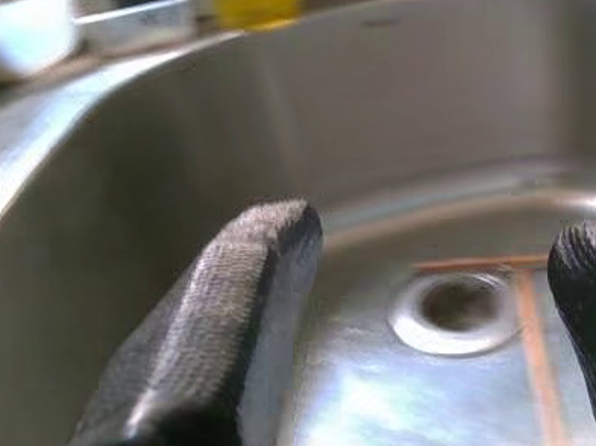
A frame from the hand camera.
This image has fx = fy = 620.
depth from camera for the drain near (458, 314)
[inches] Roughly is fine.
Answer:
18 inches.
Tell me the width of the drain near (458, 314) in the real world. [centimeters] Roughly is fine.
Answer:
9 centimeters.
